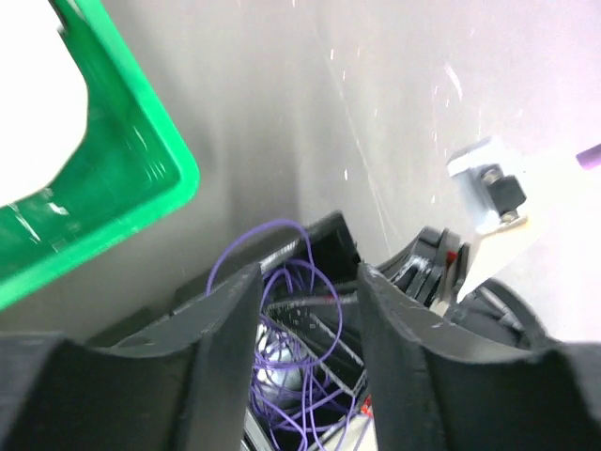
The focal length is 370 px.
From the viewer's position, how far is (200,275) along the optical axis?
27.8cm

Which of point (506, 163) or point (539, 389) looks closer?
point (539, 389)

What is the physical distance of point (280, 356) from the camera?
0.274 m

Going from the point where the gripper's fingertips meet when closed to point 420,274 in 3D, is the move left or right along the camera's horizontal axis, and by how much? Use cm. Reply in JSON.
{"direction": "right", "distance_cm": 5.6}

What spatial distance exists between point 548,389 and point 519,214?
0.145 metres

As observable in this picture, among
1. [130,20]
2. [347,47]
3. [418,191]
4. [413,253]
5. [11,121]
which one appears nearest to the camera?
[11,121]

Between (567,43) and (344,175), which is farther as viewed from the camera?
(567,43)

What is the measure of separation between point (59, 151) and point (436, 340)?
0.474 feet

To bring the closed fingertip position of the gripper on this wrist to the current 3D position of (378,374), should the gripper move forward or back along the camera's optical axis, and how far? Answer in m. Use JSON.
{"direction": "back", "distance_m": 0.047}

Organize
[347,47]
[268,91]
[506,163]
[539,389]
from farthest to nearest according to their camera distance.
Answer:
[347,47]
[268,91]
[506,163]
[539,389]

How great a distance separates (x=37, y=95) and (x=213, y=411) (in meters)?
0.129

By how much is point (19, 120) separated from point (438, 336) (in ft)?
0.507

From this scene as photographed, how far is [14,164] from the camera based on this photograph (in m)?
0.131

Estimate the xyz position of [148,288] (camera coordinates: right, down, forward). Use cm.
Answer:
(-11.2, 4.5, 26.2)

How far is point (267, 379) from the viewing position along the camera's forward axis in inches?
10.91

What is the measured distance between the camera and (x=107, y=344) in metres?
0.249

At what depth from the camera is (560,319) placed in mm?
516

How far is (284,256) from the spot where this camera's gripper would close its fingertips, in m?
0.075

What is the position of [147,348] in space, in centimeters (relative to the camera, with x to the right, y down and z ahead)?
(-2.8, 2.2, 6.6)

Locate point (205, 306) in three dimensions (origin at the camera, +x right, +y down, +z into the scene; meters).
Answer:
(-0.027, 0.021, 0.098)

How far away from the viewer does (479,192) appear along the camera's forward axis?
16.7cm

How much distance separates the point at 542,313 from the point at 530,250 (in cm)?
9.4

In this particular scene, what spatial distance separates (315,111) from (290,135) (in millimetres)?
33

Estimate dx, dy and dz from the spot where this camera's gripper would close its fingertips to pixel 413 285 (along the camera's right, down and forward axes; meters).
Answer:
(0.053, 0.010, 0.034)

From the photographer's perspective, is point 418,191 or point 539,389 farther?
point 418,191

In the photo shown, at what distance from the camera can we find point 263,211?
0.301m

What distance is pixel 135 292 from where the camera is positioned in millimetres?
258
